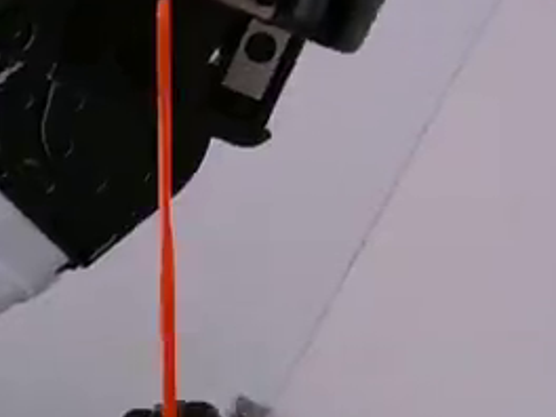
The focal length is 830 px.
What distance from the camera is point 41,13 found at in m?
0.134

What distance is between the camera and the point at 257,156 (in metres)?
0.844

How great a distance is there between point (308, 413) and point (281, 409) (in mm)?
55

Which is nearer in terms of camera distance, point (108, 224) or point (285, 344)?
point (108, 224)

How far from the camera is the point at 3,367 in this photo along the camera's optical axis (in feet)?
2.706

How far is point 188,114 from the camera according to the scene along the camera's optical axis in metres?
0.160

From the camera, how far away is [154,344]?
2.830ft

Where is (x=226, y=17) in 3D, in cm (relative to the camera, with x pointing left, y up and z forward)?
(1.0, 3.6, 15.5)

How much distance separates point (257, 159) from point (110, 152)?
621 mm

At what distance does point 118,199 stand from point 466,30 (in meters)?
0.707

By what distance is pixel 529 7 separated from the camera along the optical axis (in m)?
0.819

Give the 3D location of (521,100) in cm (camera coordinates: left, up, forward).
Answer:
(-21.5, 9.8, 76.6)

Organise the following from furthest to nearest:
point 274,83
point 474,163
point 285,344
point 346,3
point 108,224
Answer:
point 285,344 > point 474,163 > point 108,224 > point 274,83 > point 346,3

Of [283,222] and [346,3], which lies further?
[283,222]

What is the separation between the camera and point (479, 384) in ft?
2.137

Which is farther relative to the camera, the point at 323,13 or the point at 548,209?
the point at 548,209

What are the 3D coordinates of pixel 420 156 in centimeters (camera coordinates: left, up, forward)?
(-14.4, 5.4, 87.5)

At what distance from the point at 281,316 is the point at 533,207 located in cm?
31.0

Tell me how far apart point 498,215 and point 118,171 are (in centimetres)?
54.2

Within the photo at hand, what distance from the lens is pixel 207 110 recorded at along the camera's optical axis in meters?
0.160

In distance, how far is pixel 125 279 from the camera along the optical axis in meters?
0.836

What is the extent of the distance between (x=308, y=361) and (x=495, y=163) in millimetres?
286

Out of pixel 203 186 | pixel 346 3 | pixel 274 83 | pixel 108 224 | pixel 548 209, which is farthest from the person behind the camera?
pixel 203 186
